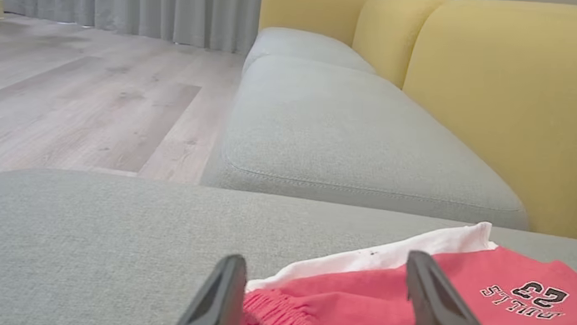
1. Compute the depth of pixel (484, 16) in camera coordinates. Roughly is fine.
About 45 in.
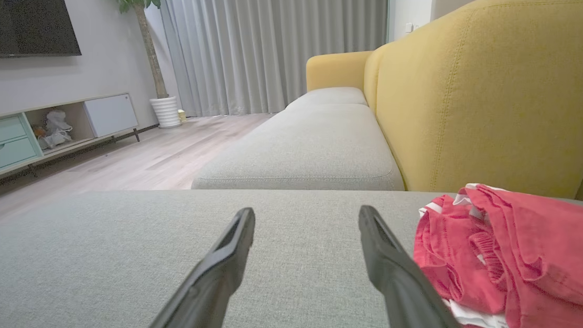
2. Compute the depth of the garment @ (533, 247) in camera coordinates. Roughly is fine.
About 7 in.
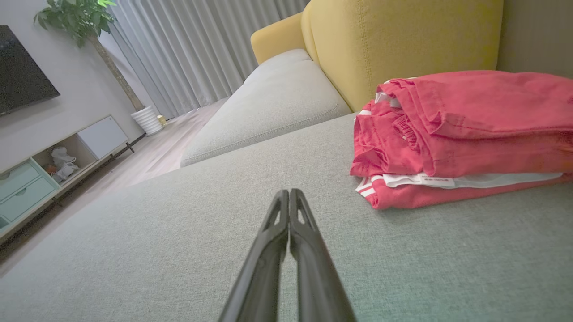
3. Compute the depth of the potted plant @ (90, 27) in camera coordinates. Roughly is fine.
About 101 in.
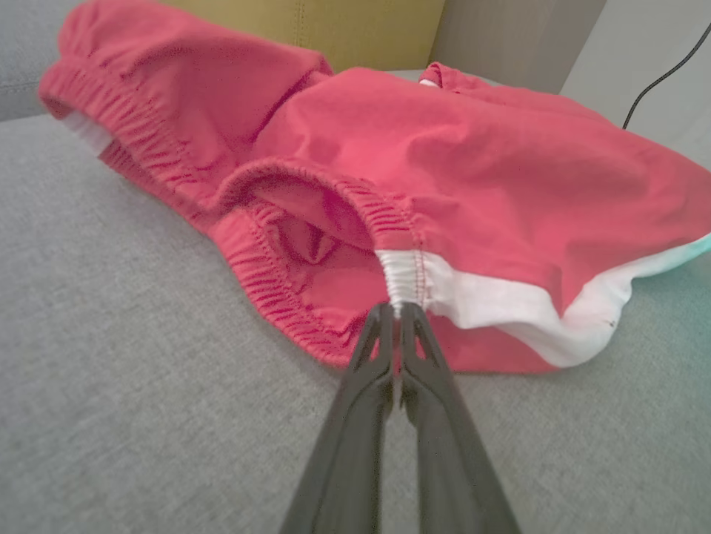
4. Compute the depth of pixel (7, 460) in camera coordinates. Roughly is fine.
About 4 in.
